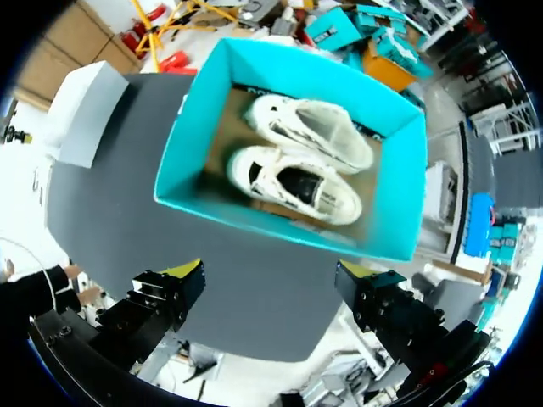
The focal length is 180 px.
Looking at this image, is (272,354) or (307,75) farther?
(272,354)

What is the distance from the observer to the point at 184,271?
0.090 metres

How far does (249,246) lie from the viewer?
354 millimetres

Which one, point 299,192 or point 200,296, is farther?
point 200,296

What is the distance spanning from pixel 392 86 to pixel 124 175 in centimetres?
156.9

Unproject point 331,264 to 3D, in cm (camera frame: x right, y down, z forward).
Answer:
(13.2, 14.1, 36.6)

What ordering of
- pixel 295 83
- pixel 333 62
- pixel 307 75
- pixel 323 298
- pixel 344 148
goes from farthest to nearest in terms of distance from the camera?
pixel 323 298 > pixel 344 148 > pixel 295 83 > pixel 307 75 > pixel 333 62

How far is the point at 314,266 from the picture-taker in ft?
1.190

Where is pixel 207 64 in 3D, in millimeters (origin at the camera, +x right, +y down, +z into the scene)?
(-97, -207, 199)

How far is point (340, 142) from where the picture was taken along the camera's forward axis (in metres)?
0.324

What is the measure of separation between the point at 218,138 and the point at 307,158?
0.621ft

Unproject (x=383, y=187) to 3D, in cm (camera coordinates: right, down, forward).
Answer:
(24.6, -3.0, 34.3)

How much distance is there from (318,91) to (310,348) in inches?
24.47

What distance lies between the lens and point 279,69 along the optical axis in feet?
0.851

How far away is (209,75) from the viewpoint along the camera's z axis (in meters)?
0.223

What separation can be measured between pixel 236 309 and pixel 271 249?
0.546 feet

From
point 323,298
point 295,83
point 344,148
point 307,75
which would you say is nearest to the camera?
point 307,75

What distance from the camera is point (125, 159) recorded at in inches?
13.19

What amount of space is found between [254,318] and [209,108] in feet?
1.462

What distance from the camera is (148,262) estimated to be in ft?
1.098

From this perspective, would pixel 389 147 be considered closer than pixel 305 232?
No

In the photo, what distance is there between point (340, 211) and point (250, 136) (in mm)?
232

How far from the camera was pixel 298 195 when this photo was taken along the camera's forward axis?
280 millimetres
